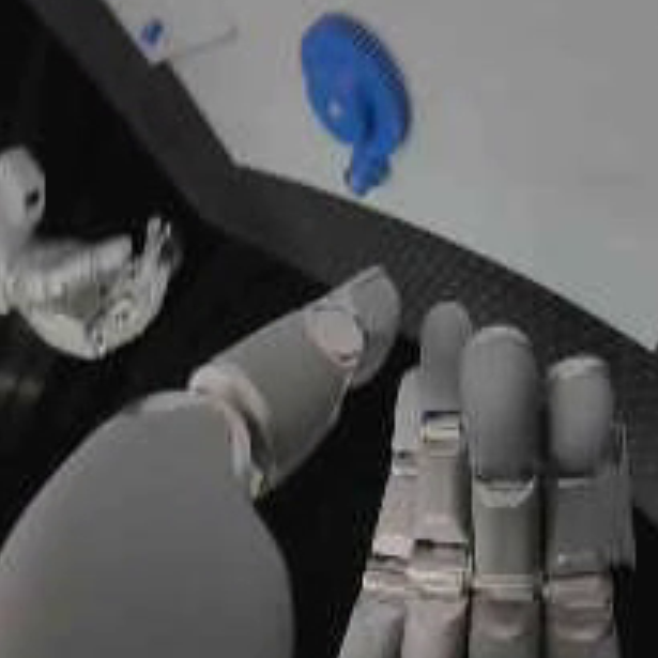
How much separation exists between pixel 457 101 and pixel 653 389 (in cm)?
13.6

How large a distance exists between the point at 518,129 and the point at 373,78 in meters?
0.062

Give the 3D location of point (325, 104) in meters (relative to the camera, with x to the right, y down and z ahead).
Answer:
(-0.001, -0.089, 0.208)

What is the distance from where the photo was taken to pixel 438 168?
209 millimetres

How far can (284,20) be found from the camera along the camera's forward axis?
0.702 ft

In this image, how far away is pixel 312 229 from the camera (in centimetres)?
41.9

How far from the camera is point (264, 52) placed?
0.821 feet

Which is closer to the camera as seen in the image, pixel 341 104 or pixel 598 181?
pixel 598 181

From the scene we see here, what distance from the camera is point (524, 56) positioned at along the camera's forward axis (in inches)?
5.19

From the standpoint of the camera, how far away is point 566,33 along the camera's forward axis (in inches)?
4.51

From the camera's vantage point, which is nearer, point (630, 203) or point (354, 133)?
point (630, 203)

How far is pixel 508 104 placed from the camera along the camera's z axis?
15.1cm

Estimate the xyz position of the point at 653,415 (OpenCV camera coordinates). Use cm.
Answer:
(16.3, 2.5, 18.2)

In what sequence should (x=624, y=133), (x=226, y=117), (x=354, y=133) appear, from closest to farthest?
1. (x=624, y=133)
2. (x=354, y=133)
3. (x=226, y=117)

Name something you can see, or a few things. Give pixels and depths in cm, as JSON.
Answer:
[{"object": "blue disc", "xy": [354, 88], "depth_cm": 18.9}, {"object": "board", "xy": [560, 62], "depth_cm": 12.3}]

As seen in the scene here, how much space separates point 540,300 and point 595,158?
8.8 cm

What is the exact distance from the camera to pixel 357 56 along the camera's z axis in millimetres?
177

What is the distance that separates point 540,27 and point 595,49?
0.059 ft
